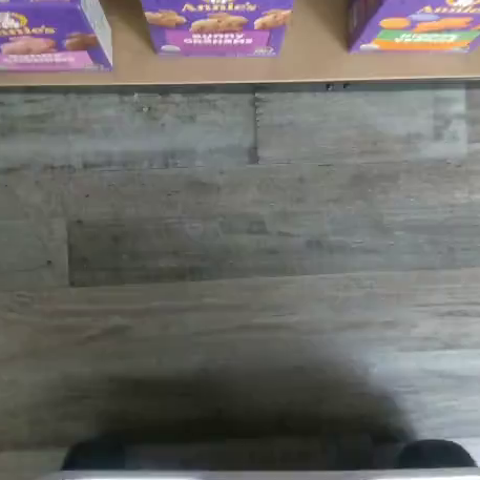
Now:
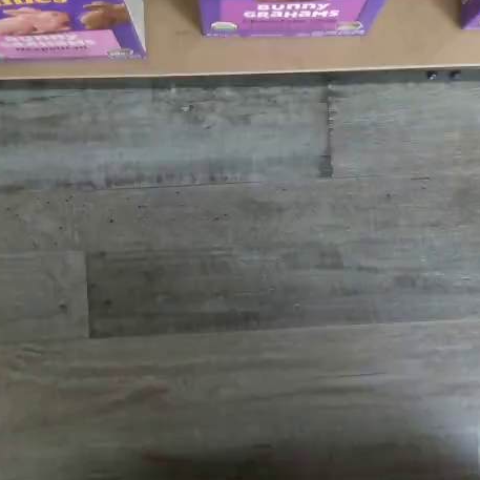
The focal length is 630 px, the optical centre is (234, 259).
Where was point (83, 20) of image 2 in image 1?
[66, 44]
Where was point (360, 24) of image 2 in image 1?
[271, 48]
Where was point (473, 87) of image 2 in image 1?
[365, 96]
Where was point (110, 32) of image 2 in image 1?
[85, 52]
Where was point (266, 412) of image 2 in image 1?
[206, 344]
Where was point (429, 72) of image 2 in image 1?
[327, 84]
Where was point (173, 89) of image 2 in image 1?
[136, 95]
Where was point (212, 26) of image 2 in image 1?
[162, 48]
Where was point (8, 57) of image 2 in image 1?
[9, 69]
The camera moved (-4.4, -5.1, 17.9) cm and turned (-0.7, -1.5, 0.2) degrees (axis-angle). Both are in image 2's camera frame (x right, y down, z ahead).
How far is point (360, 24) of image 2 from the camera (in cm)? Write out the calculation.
Same point in image 1: (271, 48)
Lens distortion: small
Without the rotation = (271, 48) rotated by (0.7, 1.5, -0.2) degrees = (287, 39)
Disparity in x = 287 − 360 = -73 px
Pixels from centre = 287 − 234 = 53 px
Depth = (focal length × move right − pixels from centre × move ahead) ÷ disparity = (630 × (-4.4) − 53 × 17.9) ÷ (-73) = (-2772 − 948.7) ÷ (-73) = -3720.7 ÷ (-73) = 51.0 cm
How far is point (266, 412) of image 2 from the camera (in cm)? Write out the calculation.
Same point in image 1: (206, 344)
Lens distortion: small
Without the rotation = (206, 344) rotated by (0.7, 1.5, -0.2) degrees = (223, 336)
Disparity in y = 336 − 412 = -76 px
Pixels from centre = 336 − 259 = 77 px
Depth = (focal length × move down − pixels from centre × move ahead) ÷ disparity = (630 × (-5.1) − 77 × 17.9) ÷ (-76) = (-3213 − 1378.3) ÷ (-76) = -4591.3 ÷ (-76) = 60.4 cm
